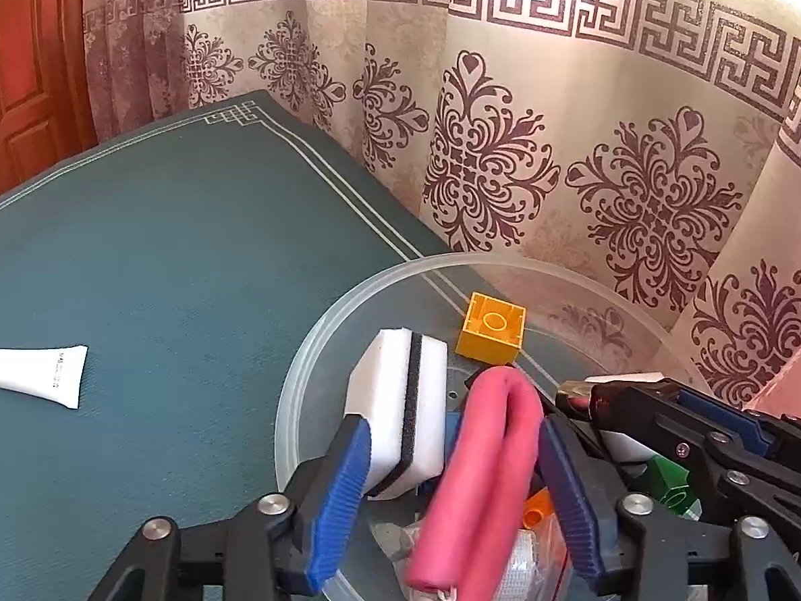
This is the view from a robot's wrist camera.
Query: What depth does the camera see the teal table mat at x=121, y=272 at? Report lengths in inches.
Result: 9.0 in
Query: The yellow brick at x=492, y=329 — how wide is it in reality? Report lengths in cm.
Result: 3.3 cm
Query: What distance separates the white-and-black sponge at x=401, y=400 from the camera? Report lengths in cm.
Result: 14.8 cm
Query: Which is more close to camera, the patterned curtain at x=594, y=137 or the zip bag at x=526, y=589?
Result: the zip bag
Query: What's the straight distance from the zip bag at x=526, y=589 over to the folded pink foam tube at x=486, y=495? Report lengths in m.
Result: 0.040 m
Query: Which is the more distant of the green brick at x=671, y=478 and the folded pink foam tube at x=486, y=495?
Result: the green brick
